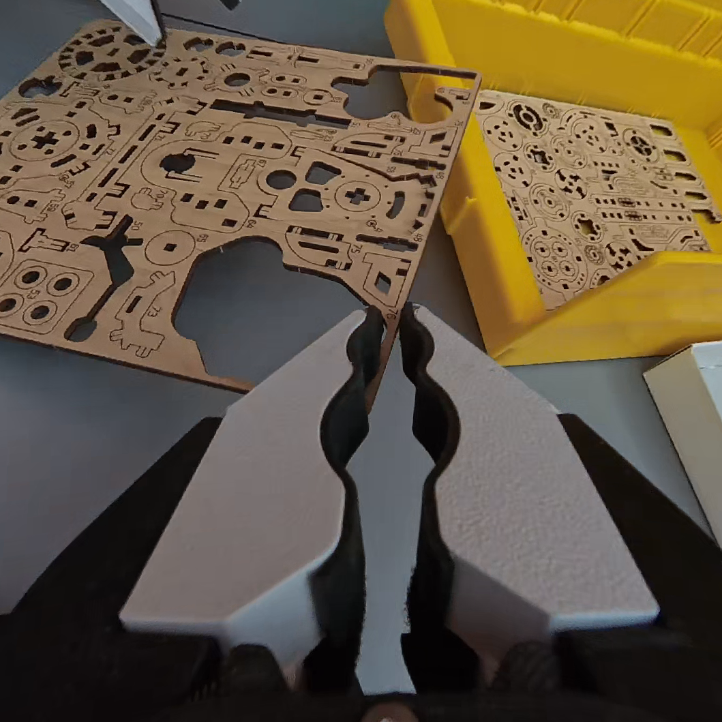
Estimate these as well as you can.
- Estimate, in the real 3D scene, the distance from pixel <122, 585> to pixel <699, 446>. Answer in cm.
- Estimated: 26.0 cm.
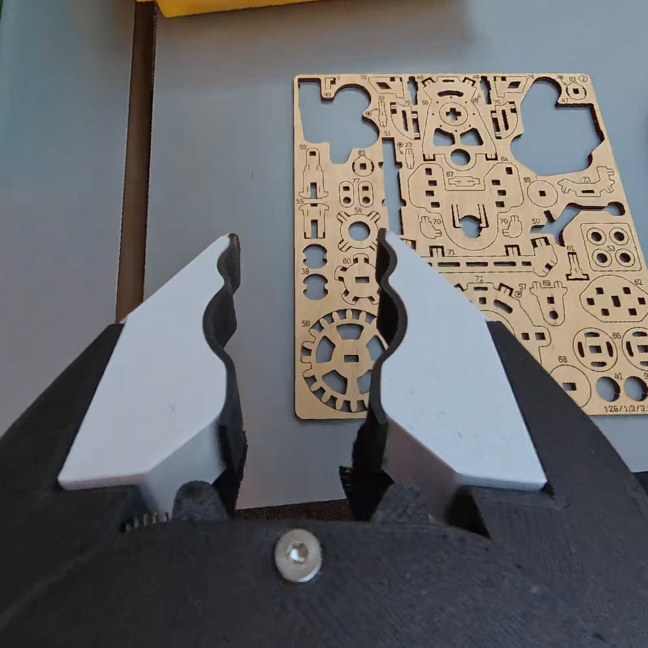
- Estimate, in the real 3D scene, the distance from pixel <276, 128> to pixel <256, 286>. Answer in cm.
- Estimated: 8.9 cm.
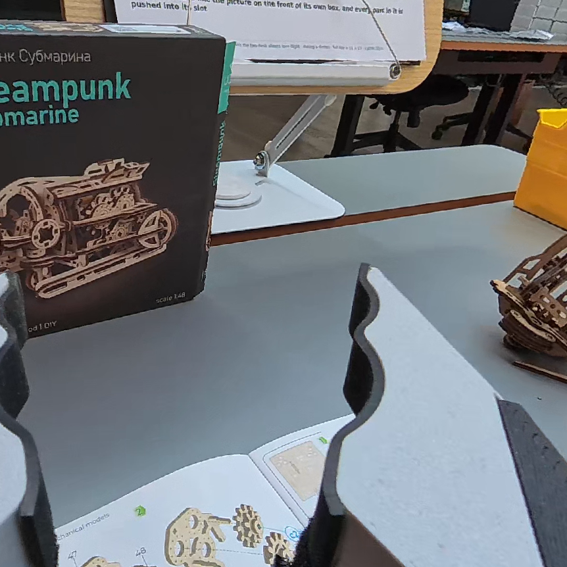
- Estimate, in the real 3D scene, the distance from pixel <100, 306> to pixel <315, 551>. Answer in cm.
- Estimated: 27.5 cm.
